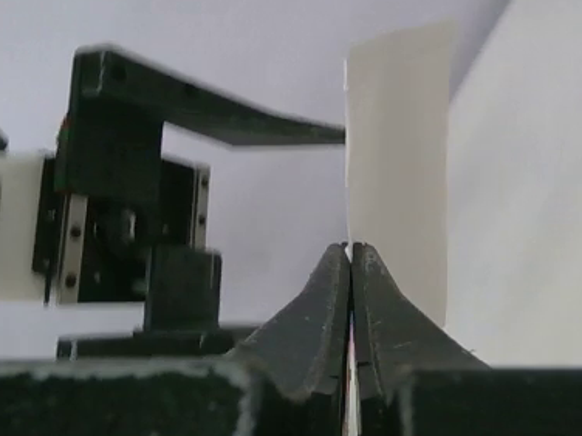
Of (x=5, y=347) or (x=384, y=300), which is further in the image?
(x=5, y=347)

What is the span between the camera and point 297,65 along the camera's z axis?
823 mm

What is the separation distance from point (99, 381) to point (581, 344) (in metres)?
0.563

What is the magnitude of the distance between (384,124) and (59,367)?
5.00 inches

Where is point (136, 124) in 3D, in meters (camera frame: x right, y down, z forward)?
(-0.068, -0.042, 0.277)

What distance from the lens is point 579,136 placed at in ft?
2.078

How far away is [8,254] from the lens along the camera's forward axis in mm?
244

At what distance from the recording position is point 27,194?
0.824ft

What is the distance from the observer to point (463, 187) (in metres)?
0.758

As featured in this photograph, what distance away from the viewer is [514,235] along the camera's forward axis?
0.646 meters

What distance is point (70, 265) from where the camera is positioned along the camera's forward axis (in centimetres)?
25.8

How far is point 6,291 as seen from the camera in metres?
0.243

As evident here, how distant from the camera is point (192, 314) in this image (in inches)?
12.05

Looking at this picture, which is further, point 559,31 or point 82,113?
point 559,31

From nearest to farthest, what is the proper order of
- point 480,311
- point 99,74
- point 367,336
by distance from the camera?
1. point 367,336
2. point 99,74
3. point 480,311

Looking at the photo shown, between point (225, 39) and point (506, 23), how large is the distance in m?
0.414

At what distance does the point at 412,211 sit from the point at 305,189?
70.5 centimetres

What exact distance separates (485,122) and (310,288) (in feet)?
2.401

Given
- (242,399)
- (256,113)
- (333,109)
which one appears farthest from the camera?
(333,109)

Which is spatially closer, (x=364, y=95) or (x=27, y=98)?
(x=364, y=95)

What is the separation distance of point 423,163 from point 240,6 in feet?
2.201

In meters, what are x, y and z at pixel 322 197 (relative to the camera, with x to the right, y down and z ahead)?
(0.048, -0.031, 0.881)

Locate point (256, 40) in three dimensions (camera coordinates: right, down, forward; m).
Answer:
(-0.045, -0.233, 0.795)
